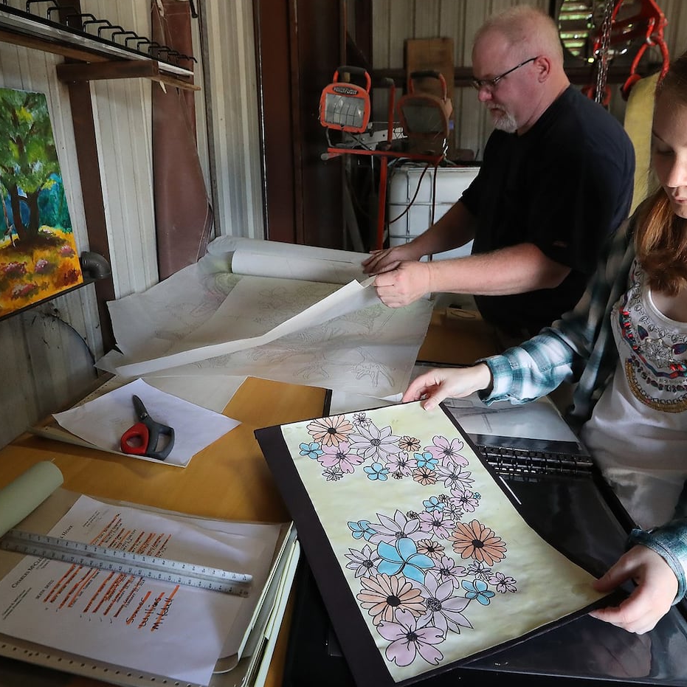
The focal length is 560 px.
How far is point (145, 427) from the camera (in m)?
0.856
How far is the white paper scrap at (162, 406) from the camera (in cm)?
93.4
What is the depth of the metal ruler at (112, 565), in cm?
59.8
